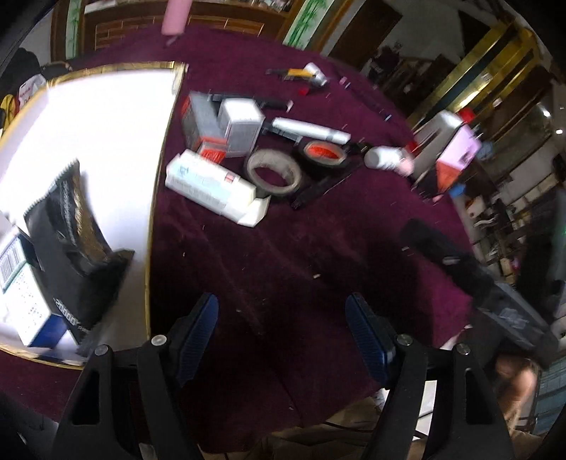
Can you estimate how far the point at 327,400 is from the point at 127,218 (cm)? ~21.5 cm
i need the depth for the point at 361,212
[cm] Looks like 25.1 cm.
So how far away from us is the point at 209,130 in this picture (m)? The depth is 0.174 m.
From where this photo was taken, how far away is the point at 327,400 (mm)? Its depth is about 138 mm.
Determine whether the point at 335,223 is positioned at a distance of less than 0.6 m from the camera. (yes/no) yes
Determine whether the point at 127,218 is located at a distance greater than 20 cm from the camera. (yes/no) no
